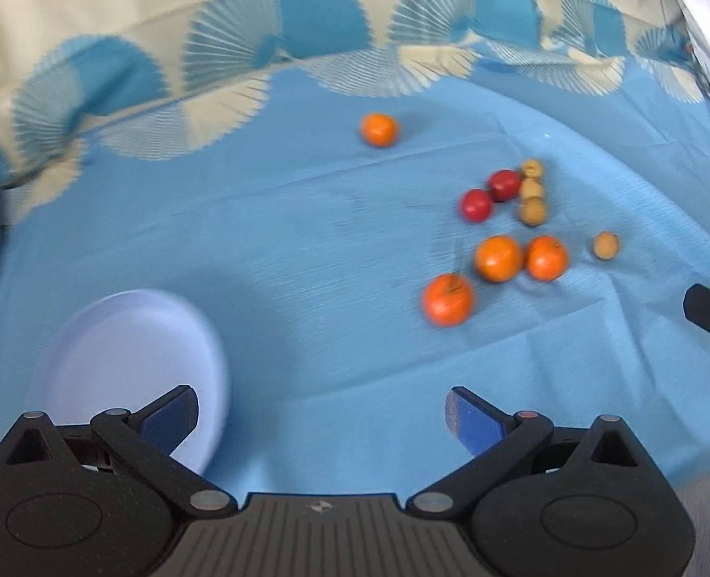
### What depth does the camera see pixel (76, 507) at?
I'd estimate 0.045 m.

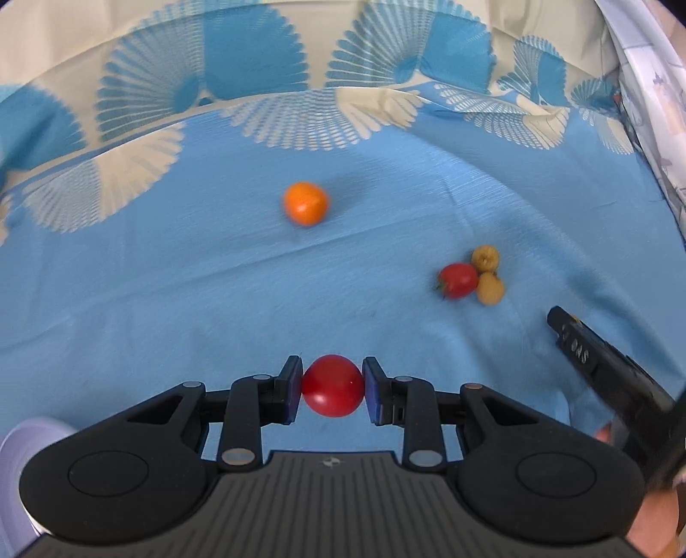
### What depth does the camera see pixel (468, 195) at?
I'd estimate 0.286 m.

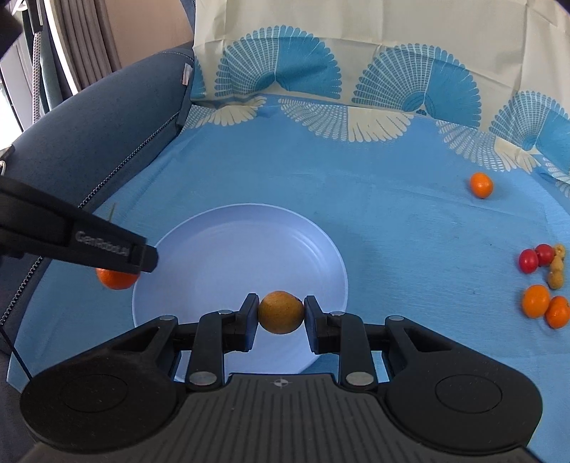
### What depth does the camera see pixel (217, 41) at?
I'd estimate 0.418 m.

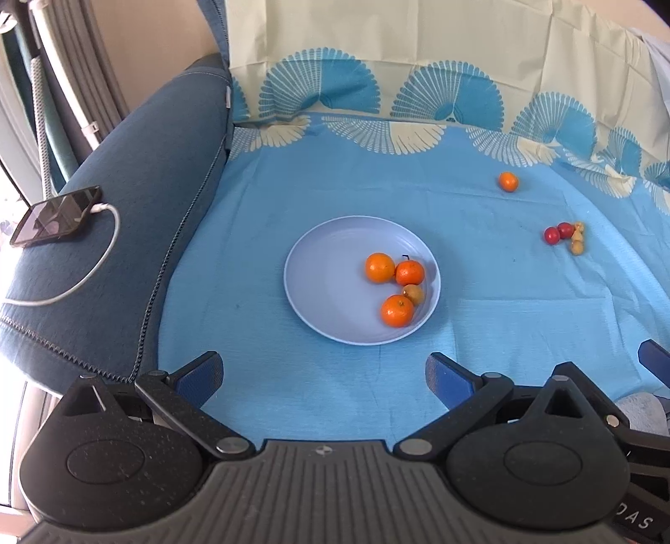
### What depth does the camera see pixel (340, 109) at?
I'd estimate 0.599 m.

